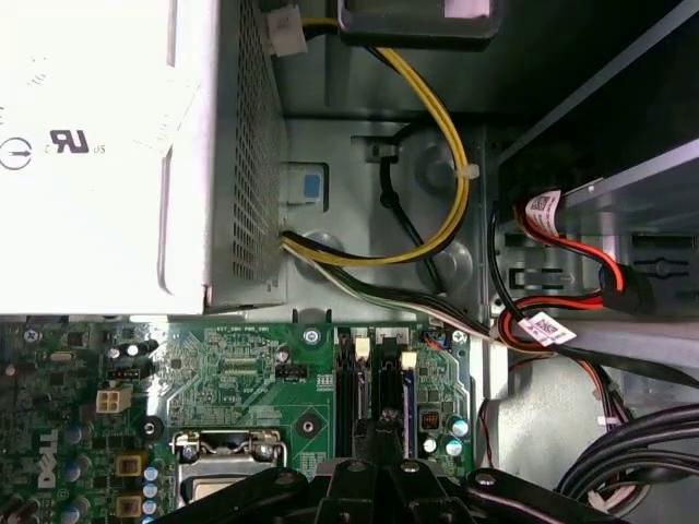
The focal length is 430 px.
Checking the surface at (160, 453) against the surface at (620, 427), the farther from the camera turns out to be the surface at (160, 453).
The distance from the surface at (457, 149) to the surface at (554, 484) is 19.2 centimetres.
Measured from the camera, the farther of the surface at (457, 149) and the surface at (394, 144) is the surface at (394, 144).
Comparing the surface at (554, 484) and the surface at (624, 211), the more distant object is the surface at (554, 484).
